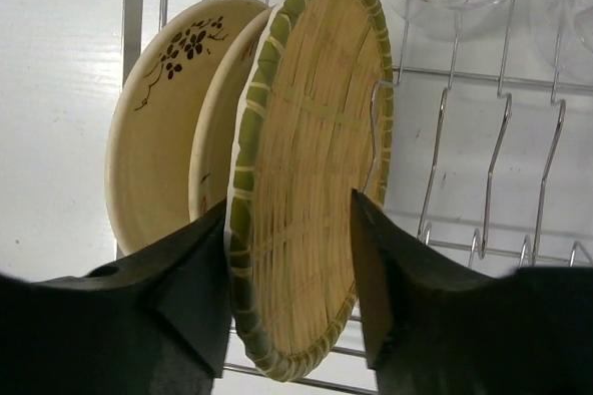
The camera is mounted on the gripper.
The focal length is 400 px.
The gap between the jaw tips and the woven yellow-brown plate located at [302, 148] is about 20 millimetres.
